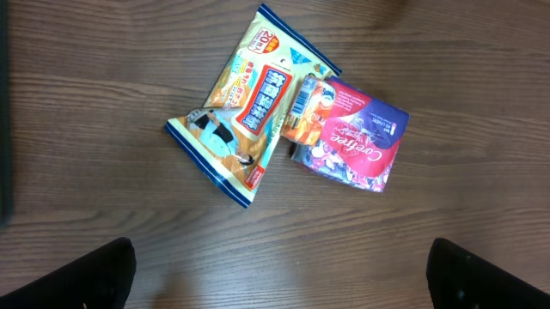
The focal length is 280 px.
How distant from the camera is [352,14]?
406mm

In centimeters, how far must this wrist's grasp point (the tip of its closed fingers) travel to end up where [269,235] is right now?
31.9

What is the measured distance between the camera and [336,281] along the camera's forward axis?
1.429 feet

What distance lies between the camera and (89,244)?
34.9cm

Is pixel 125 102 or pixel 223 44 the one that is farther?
pixel 223 44

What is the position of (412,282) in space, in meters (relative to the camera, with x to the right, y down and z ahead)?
(0.232, 0.216, 0.469)

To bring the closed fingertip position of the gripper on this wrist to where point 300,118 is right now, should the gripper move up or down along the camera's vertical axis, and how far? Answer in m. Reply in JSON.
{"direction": "up", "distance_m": 0.074}

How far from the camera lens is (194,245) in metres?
0.380

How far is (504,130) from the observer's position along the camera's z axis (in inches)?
19.23

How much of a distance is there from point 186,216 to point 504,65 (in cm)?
57.7

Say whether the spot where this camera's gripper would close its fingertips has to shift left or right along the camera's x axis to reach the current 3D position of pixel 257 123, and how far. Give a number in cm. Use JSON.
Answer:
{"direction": "left", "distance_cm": 2.2}

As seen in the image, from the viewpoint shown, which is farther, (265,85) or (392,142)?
(392,142)

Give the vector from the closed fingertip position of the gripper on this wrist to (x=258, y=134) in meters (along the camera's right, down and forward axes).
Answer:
(-0.021, -0.059, 0.246)

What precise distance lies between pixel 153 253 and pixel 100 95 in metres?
0.212

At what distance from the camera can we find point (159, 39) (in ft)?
1.143

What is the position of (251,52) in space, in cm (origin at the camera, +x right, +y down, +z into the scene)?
(-3.1, -12.8, 34.8)

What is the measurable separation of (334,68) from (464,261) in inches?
13.40

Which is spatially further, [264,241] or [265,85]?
[264,241]

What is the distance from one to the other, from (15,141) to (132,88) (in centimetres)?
14.4

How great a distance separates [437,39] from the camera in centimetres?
44.3

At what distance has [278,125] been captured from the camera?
1.079ft

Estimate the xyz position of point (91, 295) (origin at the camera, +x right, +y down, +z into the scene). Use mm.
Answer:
(-52, 40, 78)

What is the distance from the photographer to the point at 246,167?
0.333m

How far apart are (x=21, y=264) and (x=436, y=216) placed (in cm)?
59.3

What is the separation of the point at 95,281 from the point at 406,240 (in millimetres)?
478
